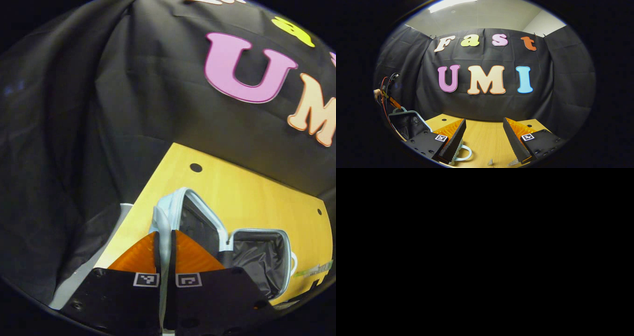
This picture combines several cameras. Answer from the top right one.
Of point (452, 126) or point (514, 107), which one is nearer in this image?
point (452, 126)

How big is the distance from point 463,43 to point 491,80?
2.048ft

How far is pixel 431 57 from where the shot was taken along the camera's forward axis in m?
0.753

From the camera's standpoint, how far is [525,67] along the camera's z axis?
0.694m

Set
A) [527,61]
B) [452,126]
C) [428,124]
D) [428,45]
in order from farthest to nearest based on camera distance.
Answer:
[428,45] → [527,61] → [428,124] → [452,126]

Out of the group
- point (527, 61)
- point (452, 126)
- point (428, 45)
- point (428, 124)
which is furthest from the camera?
point (428, 45)

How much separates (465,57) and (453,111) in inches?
26.74

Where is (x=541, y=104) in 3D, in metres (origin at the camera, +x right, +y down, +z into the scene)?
(0.666, 0.251, 0.672)

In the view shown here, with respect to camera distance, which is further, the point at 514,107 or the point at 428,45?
the point at 428,45

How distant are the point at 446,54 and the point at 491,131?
1.054 metres

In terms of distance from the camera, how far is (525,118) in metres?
0.676

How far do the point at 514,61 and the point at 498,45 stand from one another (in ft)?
0.937

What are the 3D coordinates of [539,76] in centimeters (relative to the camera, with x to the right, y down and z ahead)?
(60.2, -11.6, 66.5)

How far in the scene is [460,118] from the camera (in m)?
0.705

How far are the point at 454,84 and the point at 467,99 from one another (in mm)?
210

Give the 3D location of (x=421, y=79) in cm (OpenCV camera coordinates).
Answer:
(-84.7, -9.4, 72.6)

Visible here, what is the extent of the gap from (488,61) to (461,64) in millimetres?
292

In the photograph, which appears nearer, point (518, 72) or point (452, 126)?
point (452, 126)

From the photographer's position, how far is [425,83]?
2.383 ft

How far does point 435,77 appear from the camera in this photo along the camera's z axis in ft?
2.380

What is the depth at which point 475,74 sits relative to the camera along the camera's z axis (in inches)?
27.91

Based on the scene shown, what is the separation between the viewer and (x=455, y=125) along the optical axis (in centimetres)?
11.7

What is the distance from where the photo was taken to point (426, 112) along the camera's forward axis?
71.6 centimetres
